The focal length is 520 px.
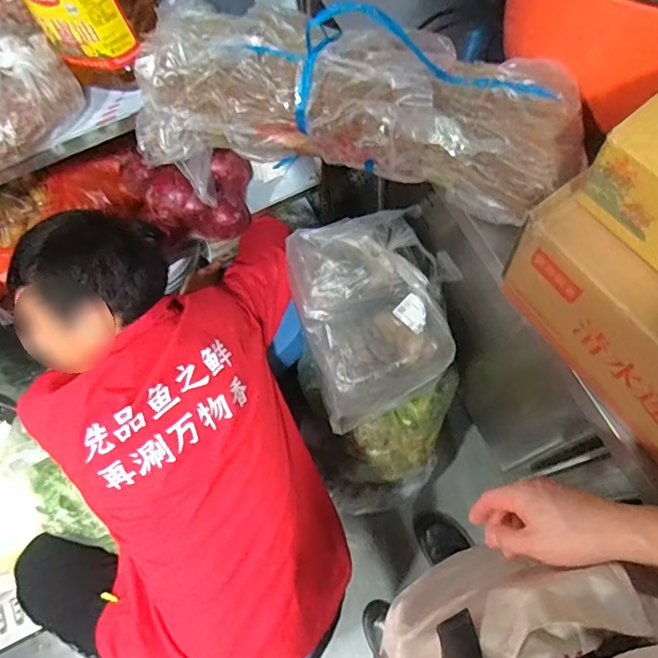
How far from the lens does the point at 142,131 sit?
806mm

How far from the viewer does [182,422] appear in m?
0.771

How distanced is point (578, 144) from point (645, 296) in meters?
0.221

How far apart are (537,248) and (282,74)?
391 millimetres

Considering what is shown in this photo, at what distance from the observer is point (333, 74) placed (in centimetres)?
64.1

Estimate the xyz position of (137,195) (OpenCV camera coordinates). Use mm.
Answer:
(-417, -291, 1143)

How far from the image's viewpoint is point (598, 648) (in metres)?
0.361

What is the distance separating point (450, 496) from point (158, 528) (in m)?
0.914

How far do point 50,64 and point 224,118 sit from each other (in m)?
0.275

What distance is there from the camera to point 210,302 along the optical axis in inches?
34.44

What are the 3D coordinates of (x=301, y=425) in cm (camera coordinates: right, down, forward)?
(-6.4, 22.6, 122.1)

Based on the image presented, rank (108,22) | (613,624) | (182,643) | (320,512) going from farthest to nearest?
(320,512) > (182,643) > (108,22) > (613,624)

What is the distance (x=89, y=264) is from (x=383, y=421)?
0.621 metres

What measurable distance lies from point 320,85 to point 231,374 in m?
0.441

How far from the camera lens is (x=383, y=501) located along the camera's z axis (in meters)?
1.246

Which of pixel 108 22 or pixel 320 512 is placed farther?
pixel 320 512

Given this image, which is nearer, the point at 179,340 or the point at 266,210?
the point at 179,340

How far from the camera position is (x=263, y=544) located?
81.1 cm

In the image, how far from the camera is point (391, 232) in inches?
39.90

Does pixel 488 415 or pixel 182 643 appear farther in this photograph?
pixel 488 415

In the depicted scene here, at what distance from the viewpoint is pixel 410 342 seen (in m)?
0.934

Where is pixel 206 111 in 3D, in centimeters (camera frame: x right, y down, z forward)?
(-17.6, -31.2, 75.0)

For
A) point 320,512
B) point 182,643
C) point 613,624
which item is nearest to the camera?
point 613,624
